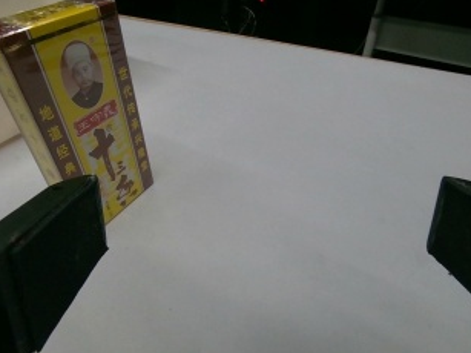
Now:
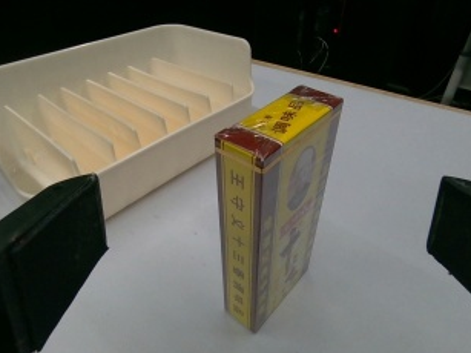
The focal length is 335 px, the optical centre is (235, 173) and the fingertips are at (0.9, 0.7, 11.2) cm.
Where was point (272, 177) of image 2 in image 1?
[27, 62]
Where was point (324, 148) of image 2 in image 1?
[107, 49]
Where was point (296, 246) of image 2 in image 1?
[115, 151]
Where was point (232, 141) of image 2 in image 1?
out of view
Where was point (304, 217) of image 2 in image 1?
[112, 120]
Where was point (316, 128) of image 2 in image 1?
[80, 24]
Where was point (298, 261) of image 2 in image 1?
[129, 170]
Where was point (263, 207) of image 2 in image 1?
[27, 93]
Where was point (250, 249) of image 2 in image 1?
[42, 142]
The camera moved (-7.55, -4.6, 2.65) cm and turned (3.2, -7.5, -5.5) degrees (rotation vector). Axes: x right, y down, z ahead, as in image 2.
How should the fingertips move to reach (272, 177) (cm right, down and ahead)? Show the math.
Match in image 1: (27, 62)
Lens distortion: small
Without the rotation = (27, 62) rotated by (-3.2, 7.5, 5.5) degrees = (96, 73)
Parallax in x = 96 − 272 = -176 px
Pixels from centre = 96 − 235 = -139 px
Depth = (focal length × move right − pixels from centre × move ahead) ÷ parallax = (335 × (-7.55) − (-139) × 2.65) ÷ (-176) = (-2529.25 − (-368.35)) ÷ (-176) = -2160.9 ÷ (-176) = 12.3 cm
Right of the camera = (x − centre x) × depth ÷ focal length = (272 − 235) × 12.3 ÷ 335 = 1.4 cm
Down from the camera = (y − centre y) × depth ÷ focal length = (177 − 173) × 12.3 ÷ 335 = 0.1 cm
From the fingertips = (right, down, depth) − fingertips = (1.4, 0.1, 12.3) − (0.9, 0.7, 11.2) = (0.5, -0.6, 1.1) cm
Would the fingertips close on that exact spot? maybe
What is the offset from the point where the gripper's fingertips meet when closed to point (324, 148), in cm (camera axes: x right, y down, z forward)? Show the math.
Match in image 1: (107, 49)
Lens distortion: small
Without the rotation = (107, 49) rotated by (-3.2, 7.5, 5.5) degrees = (168, 65)
Parallax in x = 168 − 324 = -156 px
Pixels from centre = 168 − 235 = -67 px
Depth = (focal length × move right − pixels from centre × move ahead) ÷ parallax = (335 × (-7.55) − (-67) × 2.65) ÷ (-156) = (-2529.25 − (-177.55)) ÷ (-156) = -2351.7 ÷ (-156) = 15.1 cm
Right of the camera = (x − centre x) × depth ÷ focal length = (324 − 235) × 15.1 ÷ 335 = 4.0 cm
Down from the camera = (y − centre y) × depth ÷ focal length = (148 − 173) × 15.1 ÷ 335 = -1.1 cm
From the fingertips = (right, down, depth) − fingertips = (4.0, -1.1, 15.1) − (0.9, 0.7, 11.2) = (3.1, -1.8, 3.9) cm
Would the fingertips close on that exact spot? no
